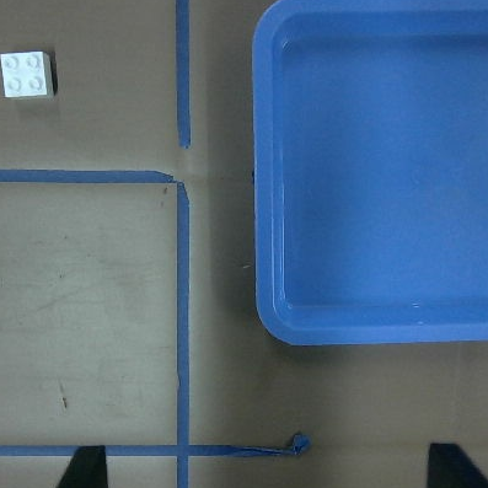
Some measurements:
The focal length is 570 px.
<question>You're trying to reach the tray at (435, 177). Move left or right?</question>
<answer>Right.</answer>
<question>fingertips to the tray at (435, 177), forward component along the gripper's axis only in cm? Roughly is fine. Write numbers in words.</question>
<answer>Thirty-two centimetres.</answer>
<question>How far above or below the gripper's pointing line does the tray at (435, 177) sit in the in-hand camera in cm? Roughly is fine. Write numbers in words.</question>
<answer>Eight centimetres up.</answer>
